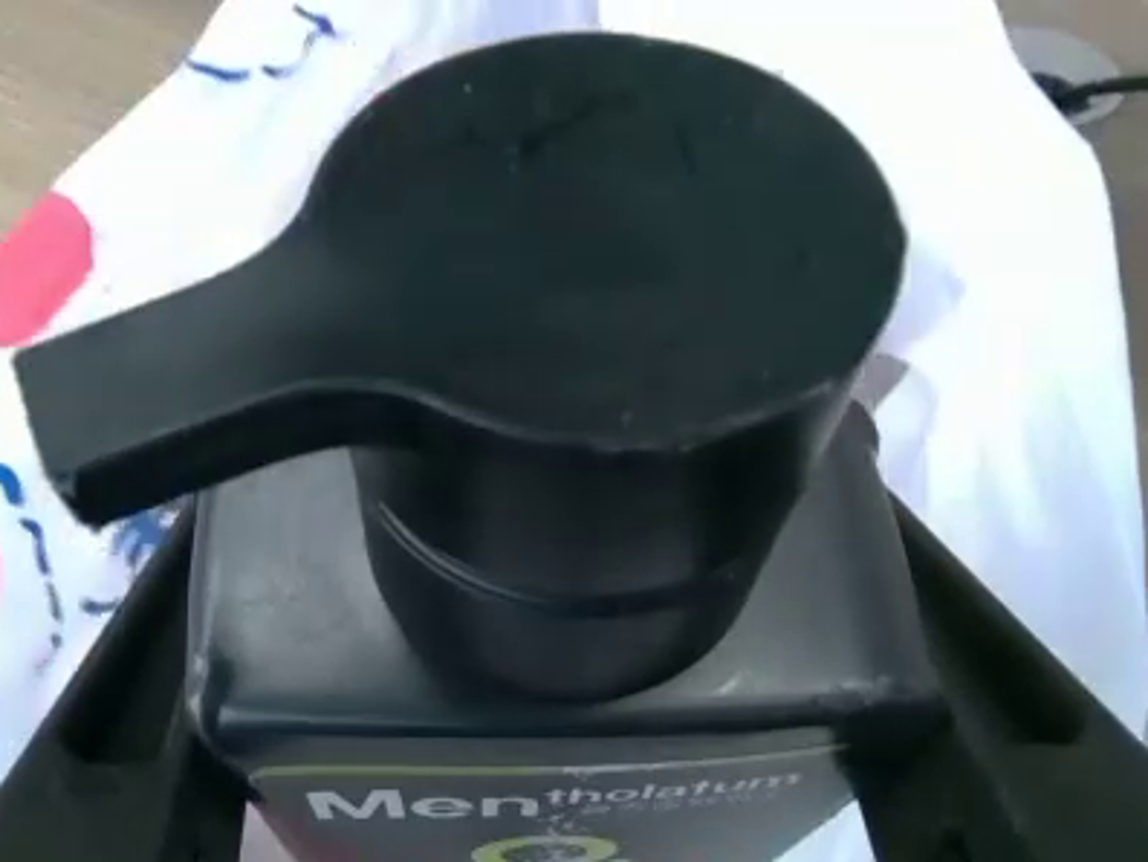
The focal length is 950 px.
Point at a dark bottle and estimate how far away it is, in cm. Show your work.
Position in the image: (559, 669)
Edges: (208, 743), (905, 240)
Apparent size = √((905 - 208)² + (743 - 240)²) = 860 px
True size ≈ 5.8 cm
Distance = focal length · true size / apparent size = 950 · 5.8 / 860 = 6.4 cm
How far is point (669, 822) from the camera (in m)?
0.091
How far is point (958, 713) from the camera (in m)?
0.080
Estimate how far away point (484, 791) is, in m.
0.082
